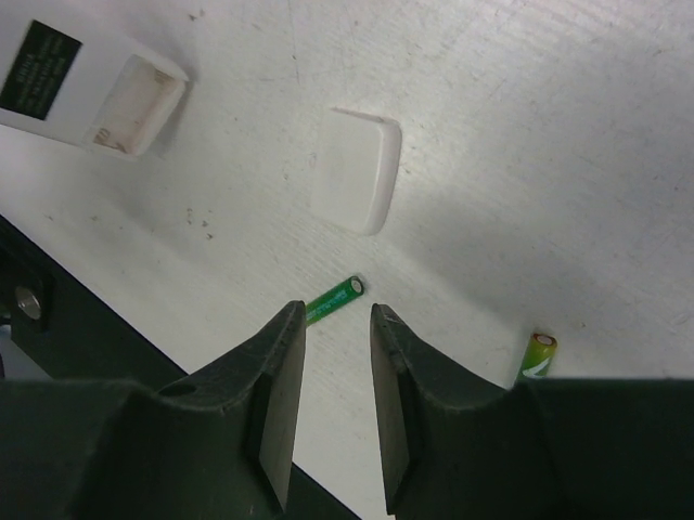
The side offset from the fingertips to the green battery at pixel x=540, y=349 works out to 8 cm to the right.
